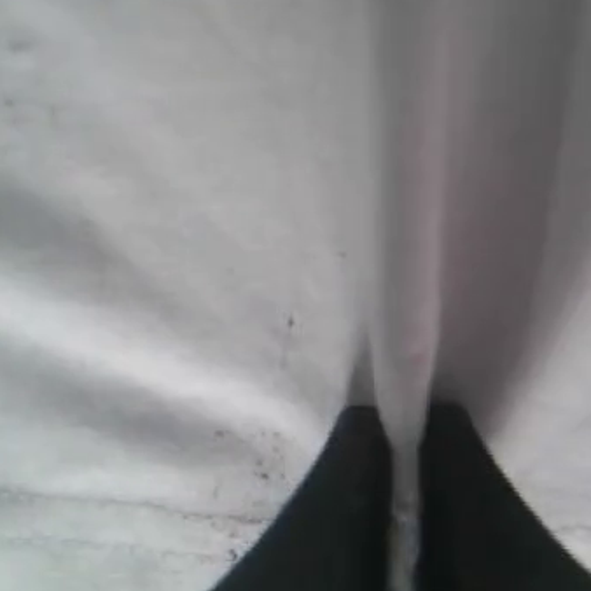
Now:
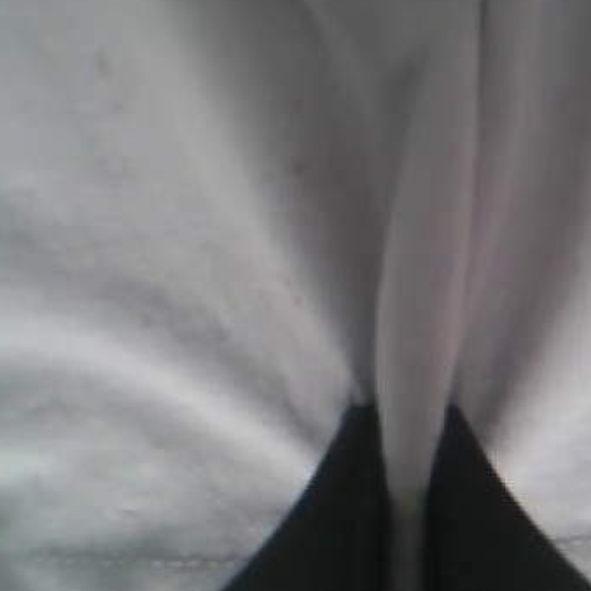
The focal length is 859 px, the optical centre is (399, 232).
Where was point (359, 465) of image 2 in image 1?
on the gripper
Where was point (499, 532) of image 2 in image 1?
on the gripper
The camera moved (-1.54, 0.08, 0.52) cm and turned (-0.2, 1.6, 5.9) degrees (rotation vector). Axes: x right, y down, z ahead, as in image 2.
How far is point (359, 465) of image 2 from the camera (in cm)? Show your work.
In image 1: it moves with the camera, so can't triangulate
Depth by eye ~ 9.8 cm
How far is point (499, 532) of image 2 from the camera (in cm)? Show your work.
In image 1: it moves with the camera, so can't triangulate
Depth by eye ~ 8.5 cm
